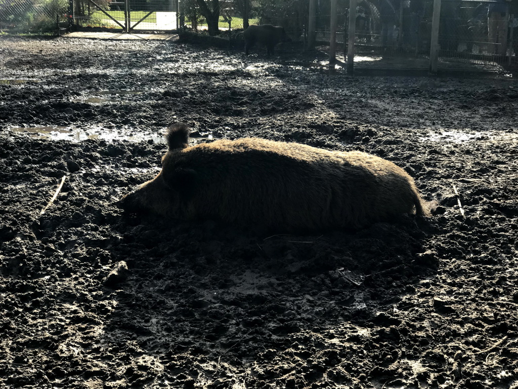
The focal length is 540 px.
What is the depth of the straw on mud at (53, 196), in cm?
527.7
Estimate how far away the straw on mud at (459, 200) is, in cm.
518.4
